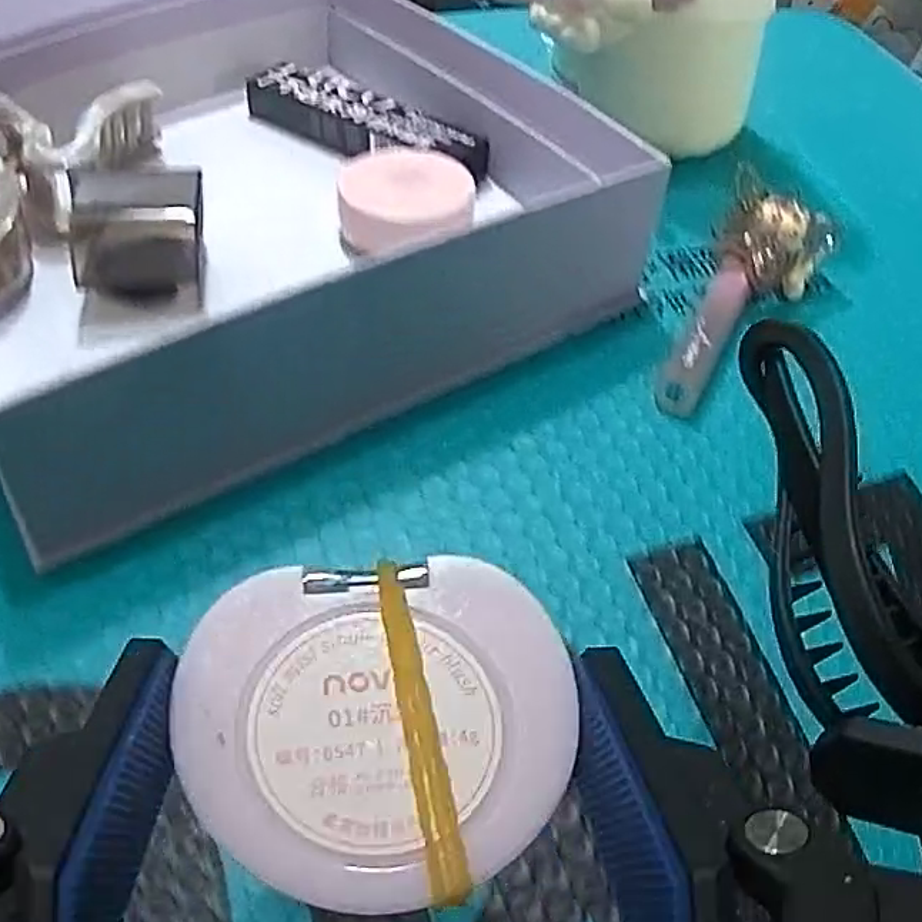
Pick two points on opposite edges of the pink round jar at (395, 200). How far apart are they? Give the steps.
Actual span ~ 5.1 cm
Edge pixels: (337, 208), (477, 190)
Apparent span = sqrt((477 - 337)**2 + (208 - 190)**2) = 141 px
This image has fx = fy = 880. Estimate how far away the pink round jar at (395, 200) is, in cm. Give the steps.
Distance = focal length * actual span / apparent span = 880 * 5.1 / 141 = 31.8 cm
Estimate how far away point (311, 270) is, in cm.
30.5
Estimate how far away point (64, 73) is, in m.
0.345
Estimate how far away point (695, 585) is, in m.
0.220
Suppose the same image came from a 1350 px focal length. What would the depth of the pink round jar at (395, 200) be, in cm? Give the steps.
Distance = focal length * actual span / apparent span = 1350 * 5.1 / 141 = 48.8 cm
